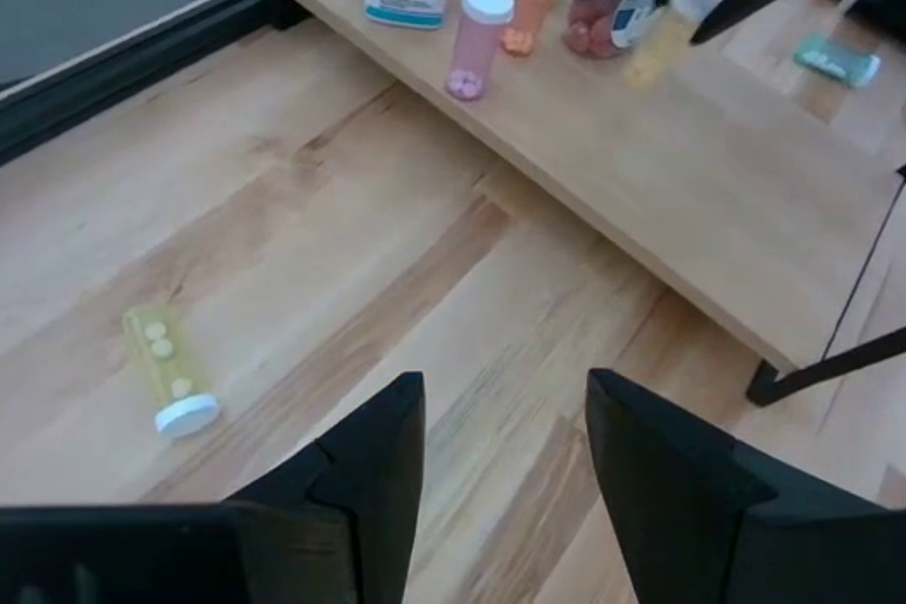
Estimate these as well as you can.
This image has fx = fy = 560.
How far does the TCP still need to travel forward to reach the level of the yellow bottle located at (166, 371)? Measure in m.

~0.144 m.

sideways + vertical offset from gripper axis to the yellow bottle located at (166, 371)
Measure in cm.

15.0 cm to the left and 7.0 cm down.

